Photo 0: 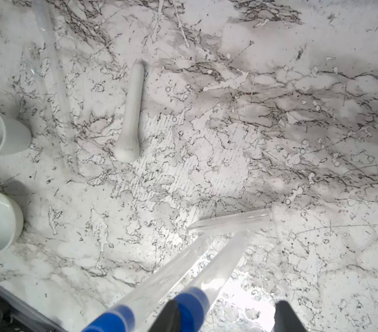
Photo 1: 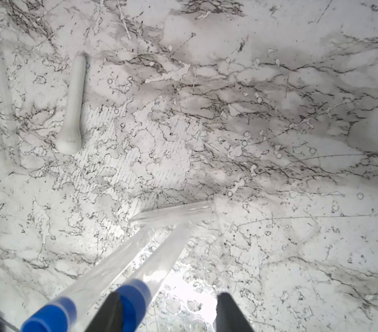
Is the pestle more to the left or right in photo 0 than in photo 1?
Right
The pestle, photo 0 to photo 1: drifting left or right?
Left
